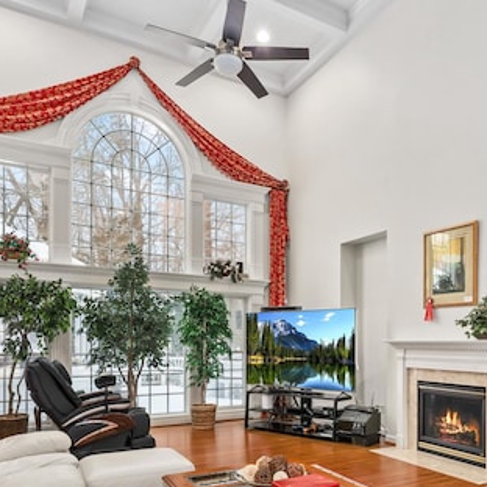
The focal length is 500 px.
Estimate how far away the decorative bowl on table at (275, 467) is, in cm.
273.2
